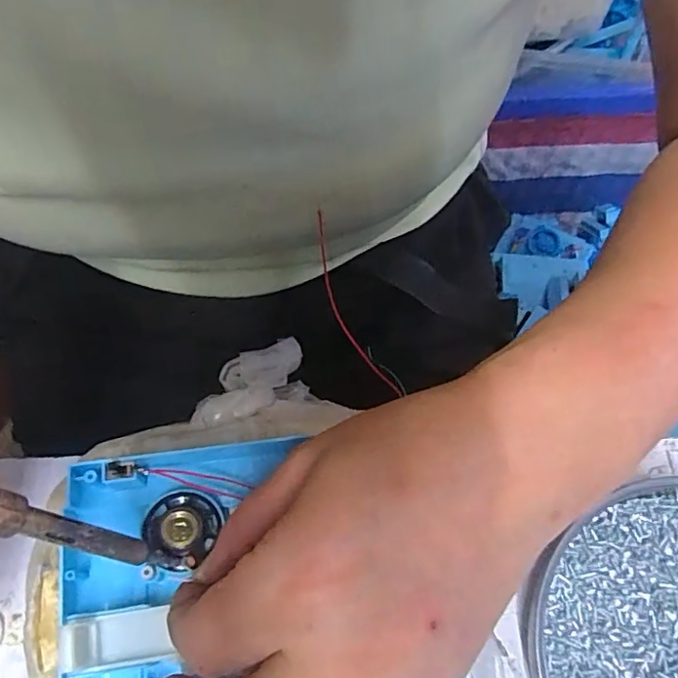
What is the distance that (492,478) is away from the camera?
0.145 metres

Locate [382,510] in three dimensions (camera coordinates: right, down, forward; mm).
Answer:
(11, 44, 134)

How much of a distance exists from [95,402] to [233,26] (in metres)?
0.261

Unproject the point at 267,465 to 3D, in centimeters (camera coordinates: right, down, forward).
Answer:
(-2.8, 5.2, 21.1)

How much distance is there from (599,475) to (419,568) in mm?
64

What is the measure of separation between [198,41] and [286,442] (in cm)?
13.2

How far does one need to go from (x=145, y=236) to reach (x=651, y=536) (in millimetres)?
247

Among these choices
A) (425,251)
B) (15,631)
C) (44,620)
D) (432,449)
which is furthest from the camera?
(425,251)

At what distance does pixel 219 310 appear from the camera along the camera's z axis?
0.380m

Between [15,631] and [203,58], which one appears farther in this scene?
[15,631]

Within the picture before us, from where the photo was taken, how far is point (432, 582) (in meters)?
0.132

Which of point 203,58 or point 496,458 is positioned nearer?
point 496,458

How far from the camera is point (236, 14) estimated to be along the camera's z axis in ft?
0.573

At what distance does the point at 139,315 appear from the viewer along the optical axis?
371mm

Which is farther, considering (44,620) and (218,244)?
(218,244)

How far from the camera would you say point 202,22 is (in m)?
0.175

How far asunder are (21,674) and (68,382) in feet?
0.637

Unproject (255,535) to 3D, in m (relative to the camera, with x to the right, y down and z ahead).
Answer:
(-0.026, 0.063, 0.166)

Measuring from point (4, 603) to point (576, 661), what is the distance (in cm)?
23.4

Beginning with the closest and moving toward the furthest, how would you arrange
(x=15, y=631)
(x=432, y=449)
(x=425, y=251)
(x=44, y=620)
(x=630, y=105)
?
1. (x=432, y=449)
2. (x=44, y=620)
3. (x=15, y=631)
4. (x=425, y=251)
5. (x=630, y=105)

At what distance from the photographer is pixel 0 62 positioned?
17.1cm

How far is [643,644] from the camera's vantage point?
20.8 cm

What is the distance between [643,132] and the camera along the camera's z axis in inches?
31.21
